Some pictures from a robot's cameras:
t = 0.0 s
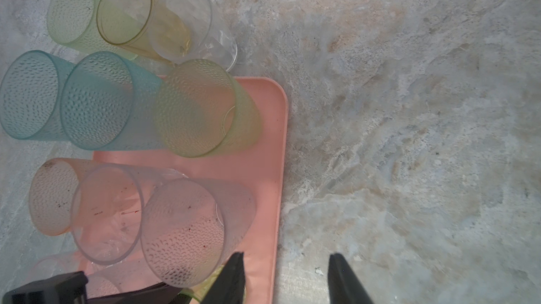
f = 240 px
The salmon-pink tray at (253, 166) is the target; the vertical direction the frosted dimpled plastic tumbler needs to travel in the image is down.
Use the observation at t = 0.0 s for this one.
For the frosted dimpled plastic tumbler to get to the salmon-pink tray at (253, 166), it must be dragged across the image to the right.
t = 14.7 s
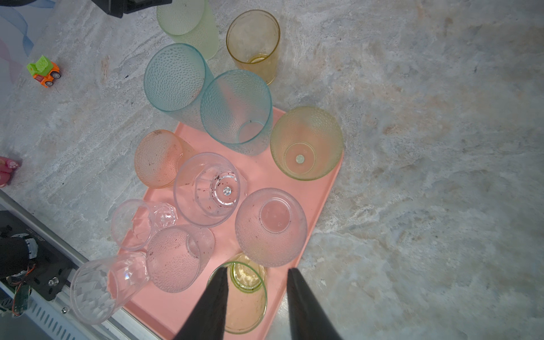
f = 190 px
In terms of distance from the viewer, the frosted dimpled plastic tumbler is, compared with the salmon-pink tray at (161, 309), closer.
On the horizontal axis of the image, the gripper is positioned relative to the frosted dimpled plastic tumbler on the right.
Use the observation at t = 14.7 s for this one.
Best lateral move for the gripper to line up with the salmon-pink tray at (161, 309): left.
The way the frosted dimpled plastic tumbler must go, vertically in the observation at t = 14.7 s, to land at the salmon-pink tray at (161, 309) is down.
